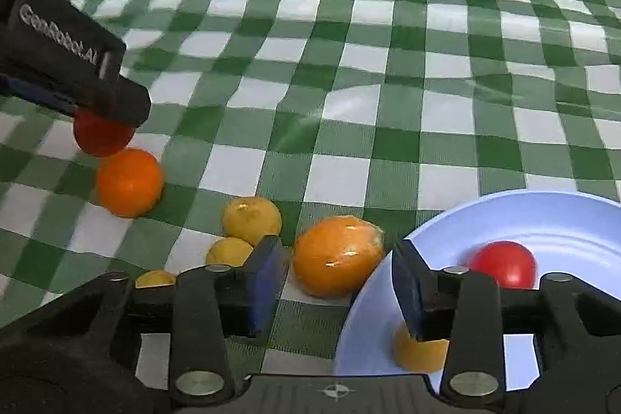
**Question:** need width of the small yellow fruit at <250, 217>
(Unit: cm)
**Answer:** Around 2.9 centimeters across.

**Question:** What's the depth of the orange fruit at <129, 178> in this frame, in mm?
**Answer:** About 220 millimeters from the camera.

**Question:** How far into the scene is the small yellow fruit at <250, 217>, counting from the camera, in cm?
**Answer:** 21.0 centimeters from the camera.

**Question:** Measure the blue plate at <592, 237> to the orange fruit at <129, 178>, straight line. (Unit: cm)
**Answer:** Roughly 23.8 centimeters in a straight line.

